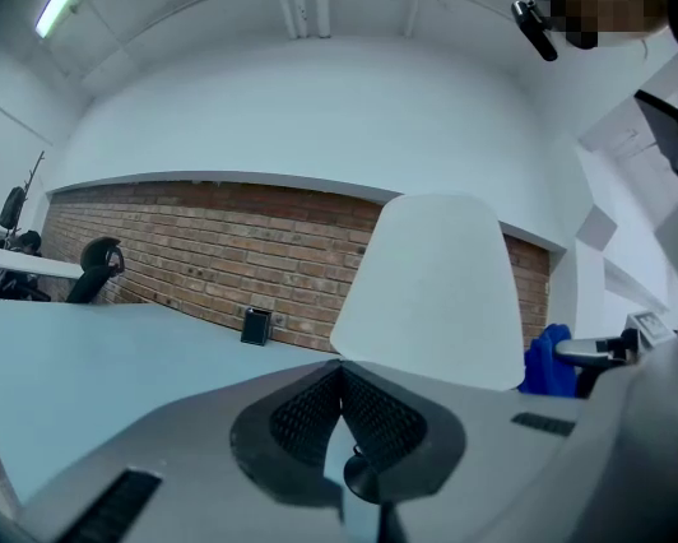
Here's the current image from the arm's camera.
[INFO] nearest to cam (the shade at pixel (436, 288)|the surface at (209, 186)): the shade at pixel (436, 288)
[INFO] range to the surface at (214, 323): 31.0 inches
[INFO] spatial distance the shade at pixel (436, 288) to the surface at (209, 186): 45.7 inches
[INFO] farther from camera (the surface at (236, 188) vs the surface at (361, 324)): the surface at (236, 188)
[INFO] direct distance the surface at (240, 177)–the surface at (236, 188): 4.4 inches
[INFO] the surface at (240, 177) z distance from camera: 30.5 inches
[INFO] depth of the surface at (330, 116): 29.9 inches
